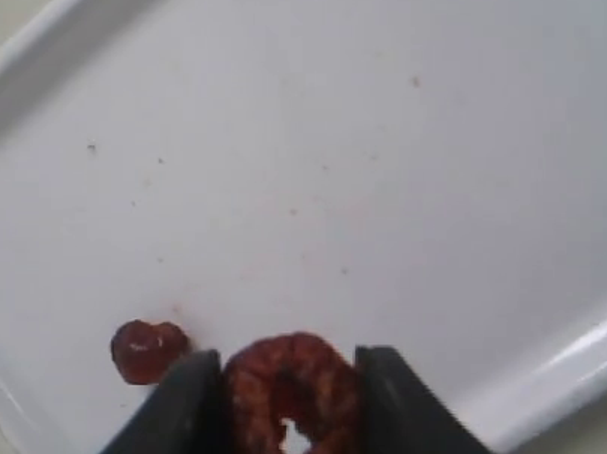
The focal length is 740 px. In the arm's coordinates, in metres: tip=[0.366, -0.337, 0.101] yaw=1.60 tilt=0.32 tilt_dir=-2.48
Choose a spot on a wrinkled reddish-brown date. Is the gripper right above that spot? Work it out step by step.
Wrinkled reddish-brown date: at (290, 376)
Going straight down, the gripper lands at: (286, 404)
Error right in the image ~ 0.002 m
Error up in the image ~ 0.008 m
Image right, in the arm's axes = (cos(yaw), sin(yaw)) = (cos(1.60), sin(1.60)) = (-0.029, 1.000)
Image up, in the arm's axes = (-sin(yaw), cos(yaw)) = (-1.000, -0.029)
Move = error right * image right + error up * image up = 0.002 * (-0.029, 1.000) + 0.008 * (-1.000, -0.029) = (-0.008, 0.002) m
Target = tip + move = (0.366, -0.337) + (-0.008, 0.002) = (0.358, -0.335) m
Length of the move = sqrt((-0.008)**2 + 0.002**2) = 0.008 m
Lined up (within 0.02 m)? 0.008 < 0.02, so yes
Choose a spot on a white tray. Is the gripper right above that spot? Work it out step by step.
White tray: at (436, 120)
Going straight down, the gripper lands at: (286, 404)
Error right in the image ~ 0.024 m
Error up in the image ~ 0.048 m
Image right, in the arm's axes = (cos(yaw), sin(yaw)) = (cos(1.60), sin(1.60)) = (-0.029, 1.000)
Image up, in the arm's axes = (-sin(yaw), cos(yaw)) = (-1.000, -0.029)
Move = error right * image right + error up * image up = 0.024 * (-0.029, 1.000) + 0.048 * (-1.000, -0.029) = (-0.049, 0.023) m
Target = tip + move = (0.366, -0.337) + (-0.049, 0.023) = (0.317, -0.314) m
Length of the move = sqrt((-0.049)**2 + 0.023**2) = 0.054 m
Lined up (within 0.02 m)? 0.054 >= 0.02, so no
